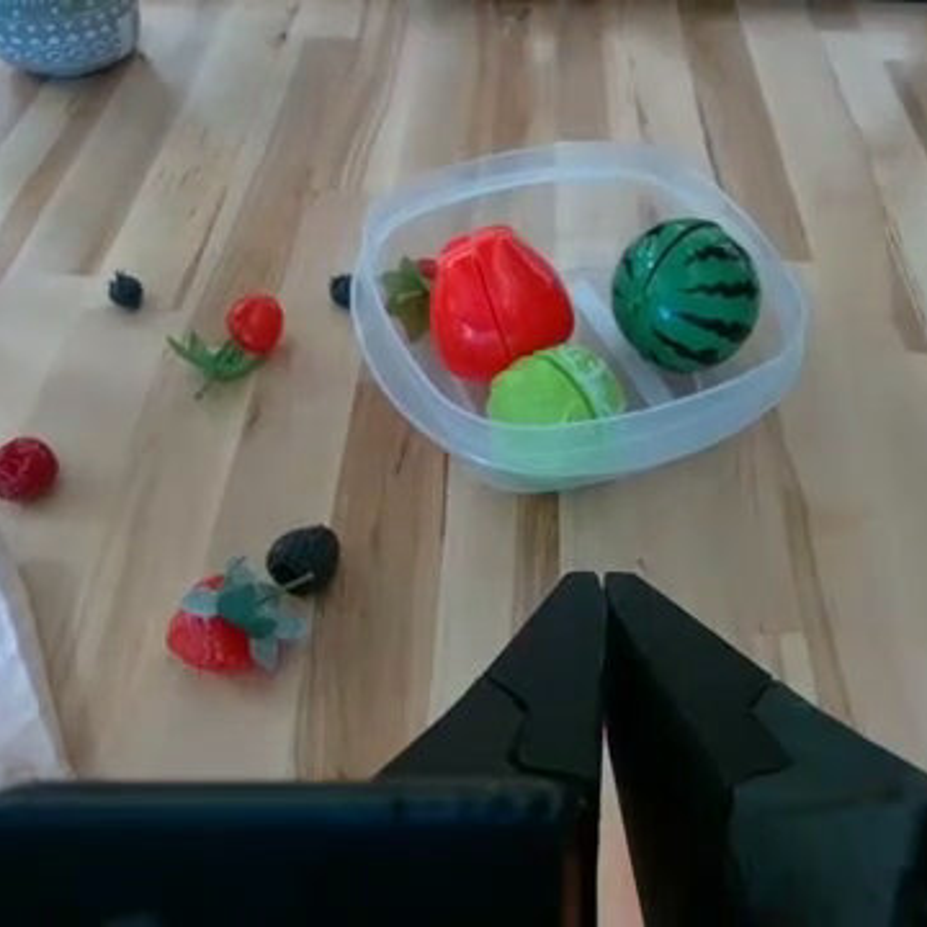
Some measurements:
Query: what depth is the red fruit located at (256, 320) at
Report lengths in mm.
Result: Depth: 363 millimeters.
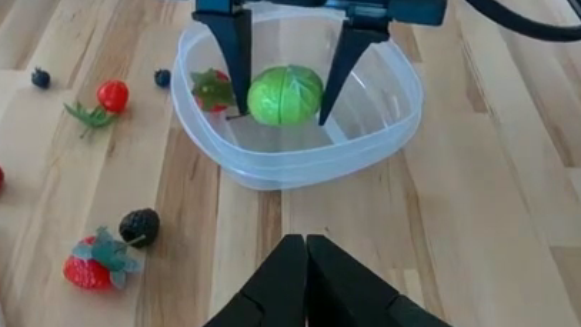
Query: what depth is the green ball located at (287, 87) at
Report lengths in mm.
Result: Depth: 295 millimeters.
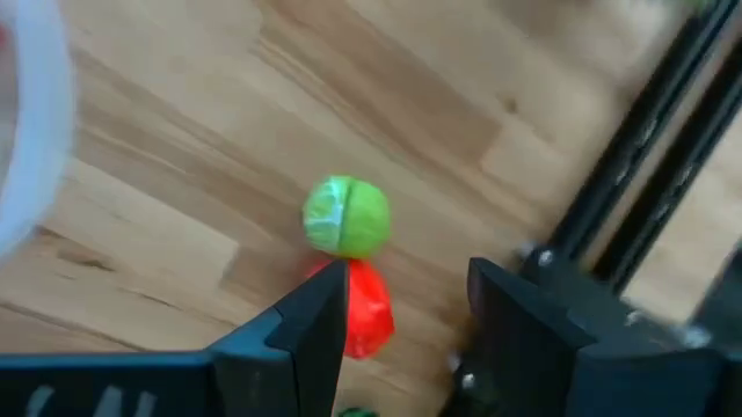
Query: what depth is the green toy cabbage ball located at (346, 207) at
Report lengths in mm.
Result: Depth: 217 millimeters.
